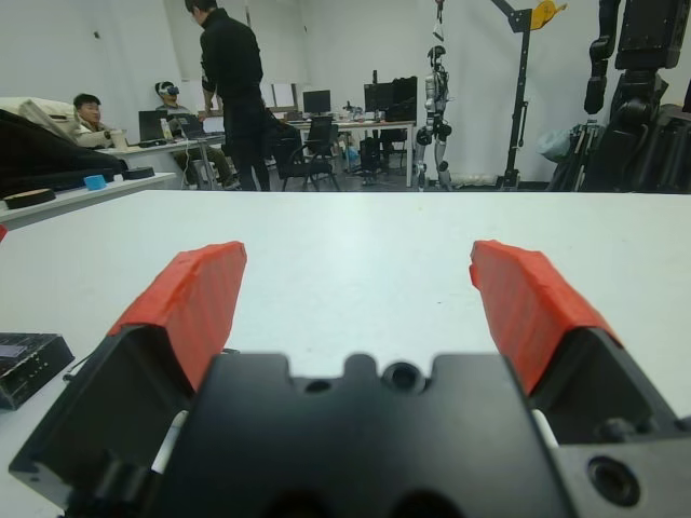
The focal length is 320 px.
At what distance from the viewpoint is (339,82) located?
3684mm

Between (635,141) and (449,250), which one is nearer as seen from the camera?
(449,250)

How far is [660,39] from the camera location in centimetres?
100.5

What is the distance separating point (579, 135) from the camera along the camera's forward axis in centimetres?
214.9

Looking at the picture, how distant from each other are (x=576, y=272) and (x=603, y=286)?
0.032 meters

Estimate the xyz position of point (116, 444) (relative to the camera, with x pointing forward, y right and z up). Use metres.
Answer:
(0.064, -0.048, -0.033)

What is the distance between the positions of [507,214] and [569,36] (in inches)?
114.45

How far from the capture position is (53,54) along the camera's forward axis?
2626mm

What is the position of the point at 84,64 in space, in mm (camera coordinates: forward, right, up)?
(2846, -2472, 1964)

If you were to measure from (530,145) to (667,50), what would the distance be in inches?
73.23

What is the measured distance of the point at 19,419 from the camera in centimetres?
19.8

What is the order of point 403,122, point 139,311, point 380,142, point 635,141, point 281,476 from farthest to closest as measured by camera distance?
1. point 380,142
2. point 403,122
3. point 635,141
4. point 139,311
5. point 281,476

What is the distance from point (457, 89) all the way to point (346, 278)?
10.245 feet

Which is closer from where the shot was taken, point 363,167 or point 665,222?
point 665,222

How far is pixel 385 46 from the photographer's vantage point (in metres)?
3.368

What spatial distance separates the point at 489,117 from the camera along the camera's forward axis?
2.818 meters

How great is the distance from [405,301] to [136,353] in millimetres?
243

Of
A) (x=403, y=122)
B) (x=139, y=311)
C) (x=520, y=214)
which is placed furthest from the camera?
(x=403, y=122)

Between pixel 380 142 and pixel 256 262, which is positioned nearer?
pixel 256 262

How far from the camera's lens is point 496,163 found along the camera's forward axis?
2.937 meters

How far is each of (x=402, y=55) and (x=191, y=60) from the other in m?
2.396

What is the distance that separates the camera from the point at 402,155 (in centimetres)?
334.7

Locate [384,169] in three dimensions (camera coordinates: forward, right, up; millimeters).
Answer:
(3366, 302, 1146)
